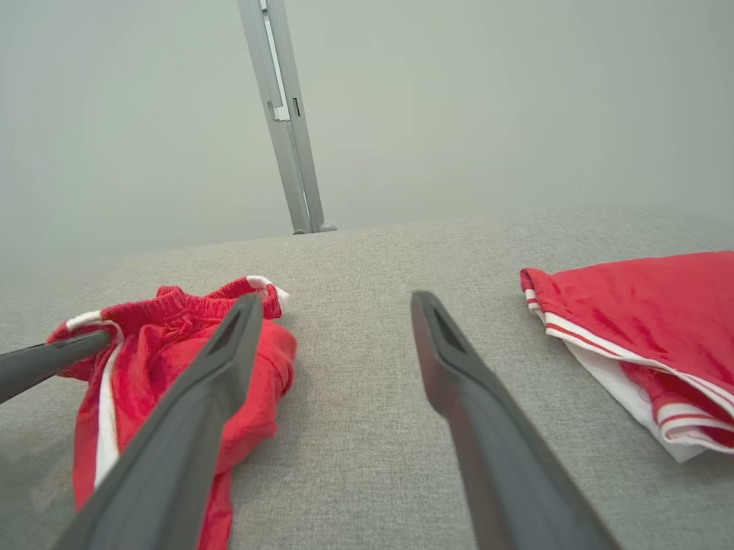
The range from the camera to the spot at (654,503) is 0.19 meters.
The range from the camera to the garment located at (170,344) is 0.24 meters.
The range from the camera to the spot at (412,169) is 0.77 meters.
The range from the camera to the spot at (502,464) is 0.07 meters.
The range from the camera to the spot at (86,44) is 0.64 meters.
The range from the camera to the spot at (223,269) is 0.42 meters.
